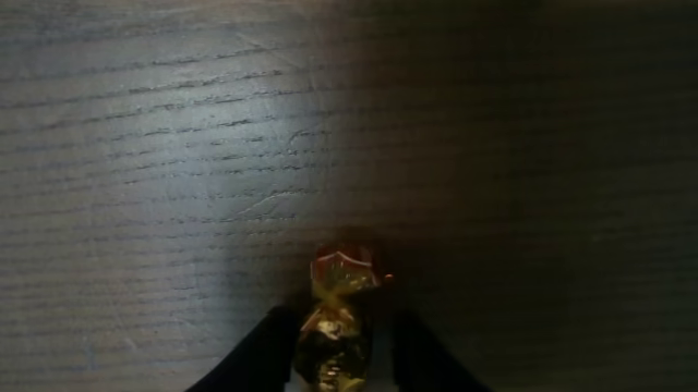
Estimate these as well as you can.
Q: depth from camera for the gold-wrapped candy at (335, 326)
In meters, please.
A: Close to 0.087 meters.
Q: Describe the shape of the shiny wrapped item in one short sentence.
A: It is elongated, with a pinched neck that flares out into a twisted wrapper end.
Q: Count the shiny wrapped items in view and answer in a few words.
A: Just one.
Q: Compute the depth of the point at (137, 33) in camera coordinates. In meters, please.
A: Roughly 0.080 meters.
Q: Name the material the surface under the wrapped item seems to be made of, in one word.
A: Wood
Q: distance from camera to the point at (365, 157) (meters)?
A: Depth: 0.089 meters.
